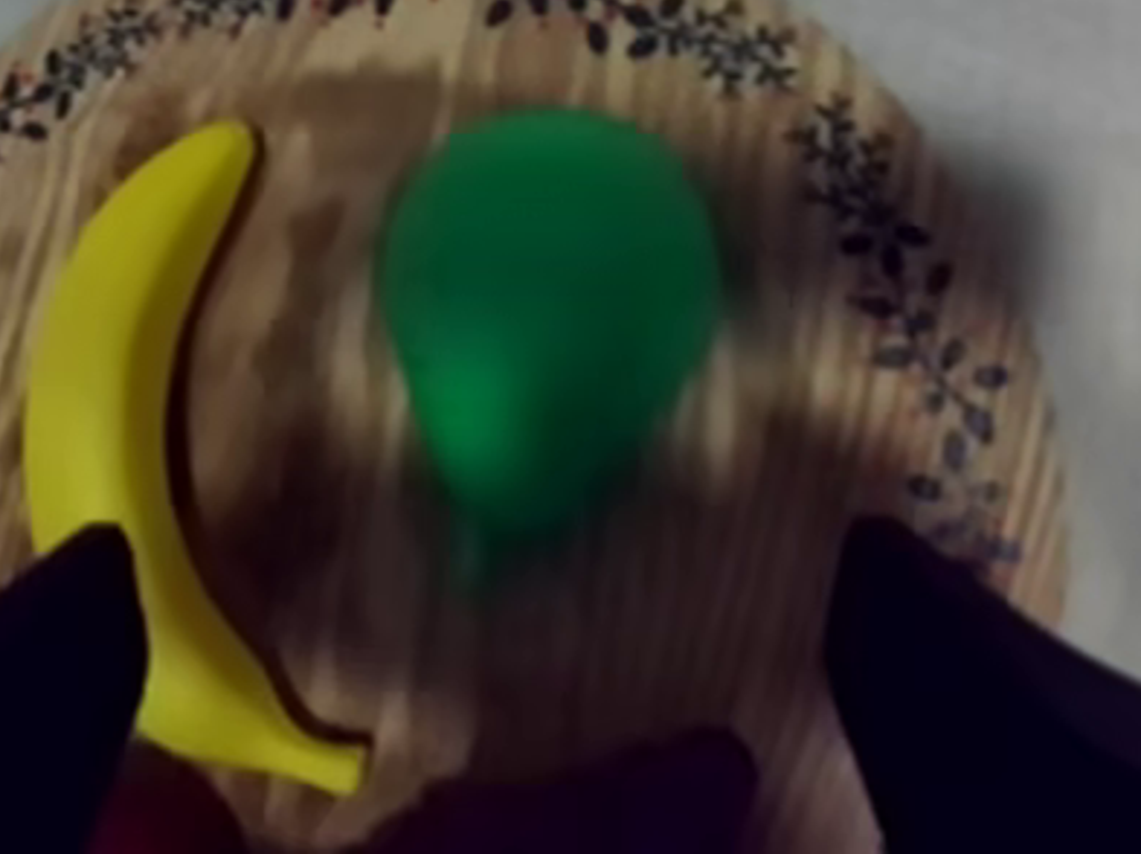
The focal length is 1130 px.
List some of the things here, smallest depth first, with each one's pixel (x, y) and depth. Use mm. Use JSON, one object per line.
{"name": "green pear", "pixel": [550, 280], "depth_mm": 191}
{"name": "yellow banana", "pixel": [111, 323], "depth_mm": 226}

